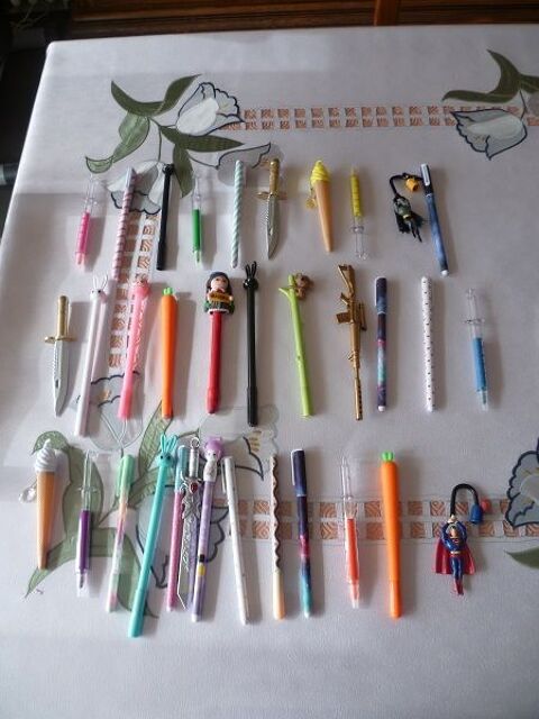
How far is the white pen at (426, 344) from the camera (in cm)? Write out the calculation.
Opposite edges: (425, 277), (429, 412)
Real size across the line of sight ≈ 14.0 cm
Size in the image = sqrt((429 - 425)^2 + (412 - 277)^2) = 135 px
Focal length ≈ 580 px
Depth = focal length * real size / size in the image = 580 * 14.0 / 135 = 60.1 cm
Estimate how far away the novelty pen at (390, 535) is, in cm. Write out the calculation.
Opposite edges: (387, 452), (397, 618)
Real size across the line of sight ≈ 16.3 cm
Size in the image = sqrt((397 - 387)^2 + (618 - 452)^2) = 166 px
Depth = focal length * real size / size in the image = 580 * 16.3 / 166 = 57.0 cm
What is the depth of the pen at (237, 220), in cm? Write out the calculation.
Opposite edges: (240, 160), (235, 268)
Real size across the line of sight ≈ 12.5 cm
Size in the image = sqrt((240 - 235)^2 + (268 - 160)^2) = 108 px
Depth = focal length * real size / size in the image = 580 * 12.5 / 108 = 67.1 cm
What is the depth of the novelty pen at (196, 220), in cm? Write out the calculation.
Opposite edges: (197, 178), (196, 262)
Real size across the line of sight ≈ 9.7 cm
Size in the image = sqrt((197 - 196)^2 + (262 - 178)^2) = 84 px
Depth = focal length * real size / size in the image = 580 * 9.7 / 84 = 67.0 cm
